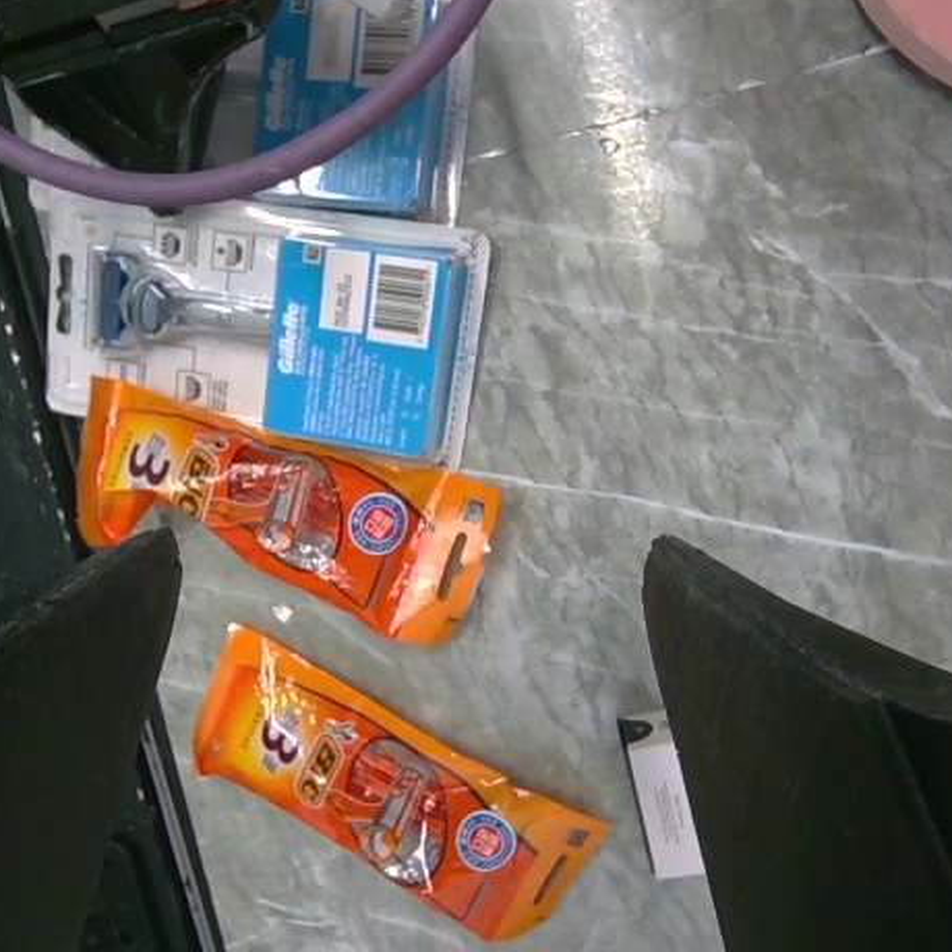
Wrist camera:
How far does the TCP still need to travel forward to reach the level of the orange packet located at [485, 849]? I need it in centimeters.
0.9

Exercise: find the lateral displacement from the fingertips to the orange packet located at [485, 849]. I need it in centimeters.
right 2.7

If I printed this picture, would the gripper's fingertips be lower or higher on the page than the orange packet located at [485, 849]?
higher

